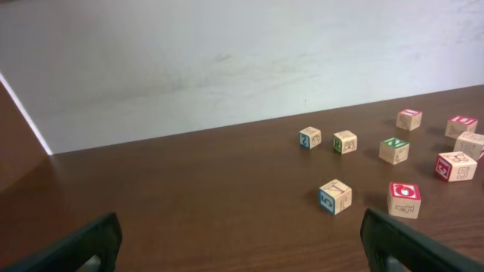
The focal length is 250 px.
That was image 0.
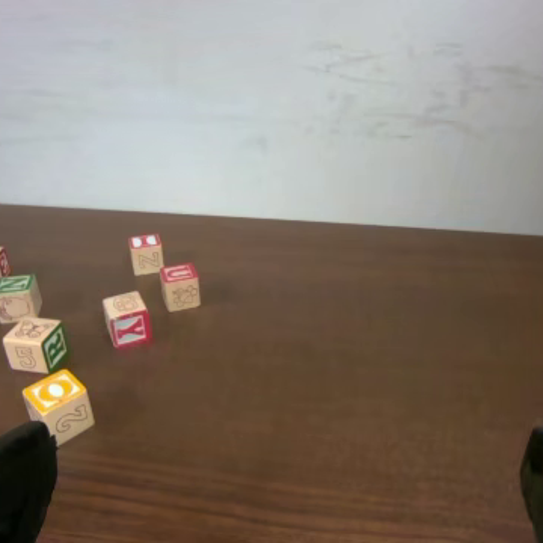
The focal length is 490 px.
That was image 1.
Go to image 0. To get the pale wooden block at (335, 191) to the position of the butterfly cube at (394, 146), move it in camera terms 4.7 inches right, 2.2 inches up and 2.6 inches forward.
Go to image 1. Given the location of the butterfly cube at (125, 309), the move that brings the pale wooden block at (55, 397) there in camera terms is 0.7 inches right, 1.9 inches up and 3.4 inches forward.
